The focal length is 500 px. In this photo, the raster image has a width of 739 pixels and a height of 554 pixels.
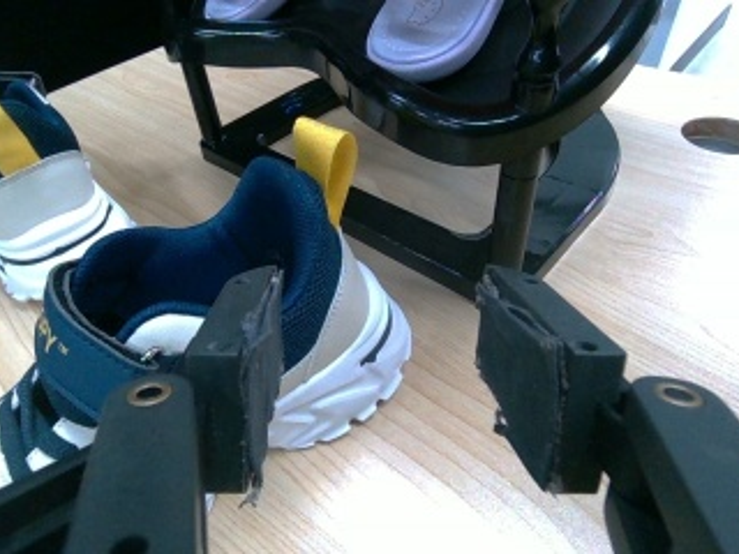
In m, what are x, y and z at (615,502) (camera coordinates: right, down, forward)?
(0.033, 0.031, 0.070)

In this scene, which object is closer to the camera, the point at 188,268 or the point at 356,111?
the point at 188,268

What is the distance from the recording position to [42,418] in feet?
0.51

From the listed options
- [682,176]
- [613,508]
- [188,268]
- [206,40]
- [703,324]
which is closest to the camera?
[613,508]

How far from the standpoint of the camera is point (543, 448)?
8.0 centimetres

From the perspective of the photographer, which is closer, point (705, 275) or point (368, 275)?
point (368, 275)

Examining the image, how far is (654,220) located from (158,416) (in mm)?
310

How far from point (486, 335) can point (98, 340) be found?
10.3 cm

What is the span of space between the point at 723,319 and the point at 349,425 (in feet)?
0.60

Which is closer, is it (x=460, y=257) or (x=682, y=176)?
(x=460, y=257)

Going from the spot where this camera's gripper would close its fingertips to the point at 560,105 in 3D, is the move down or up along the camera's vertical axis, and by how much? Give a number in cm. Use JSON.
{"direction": "up", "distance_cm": 6.9}

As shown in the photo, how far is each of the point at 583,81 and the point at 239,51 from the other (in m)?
0.18

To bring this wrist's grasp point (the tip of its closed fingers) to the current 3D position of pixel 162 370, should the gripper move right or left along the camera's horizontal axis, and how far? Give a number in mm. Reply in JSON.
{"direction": "left", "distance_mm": 61}

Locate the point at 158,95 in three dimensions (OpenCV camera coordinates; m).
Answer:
(-0.206, -0.176, 0.474)

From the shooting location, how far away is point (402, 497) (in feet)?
0.64

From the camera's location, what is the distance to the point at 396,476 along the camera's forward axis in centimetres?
20.1

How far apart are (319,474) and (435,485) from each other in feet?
0.15

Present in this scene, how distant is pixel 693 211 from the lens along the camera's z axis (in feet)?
1.00

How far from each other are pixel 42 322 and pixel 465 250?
0.20 m

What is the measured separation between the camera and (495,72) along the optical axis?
213 mm

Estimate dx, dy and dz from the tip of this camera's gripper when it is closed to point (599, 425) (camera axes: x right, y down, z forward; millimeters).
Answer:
(31, 15, -38)

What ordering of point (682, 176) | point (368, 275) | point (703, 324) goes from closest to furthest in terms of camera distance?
point (368, 275) < point (703, 324) < point (682, 176)

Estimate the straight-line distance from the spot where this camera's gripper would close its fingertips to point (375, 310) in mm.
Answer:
99

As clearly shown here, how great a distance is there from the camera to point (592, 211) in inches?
11.67

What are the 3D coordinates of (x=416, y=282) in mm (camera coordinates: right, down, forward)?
(25, 3, 276)

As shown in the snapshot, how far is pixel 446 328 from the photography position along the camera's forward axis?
253 millimetres

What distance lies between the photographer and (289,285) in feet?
0.56
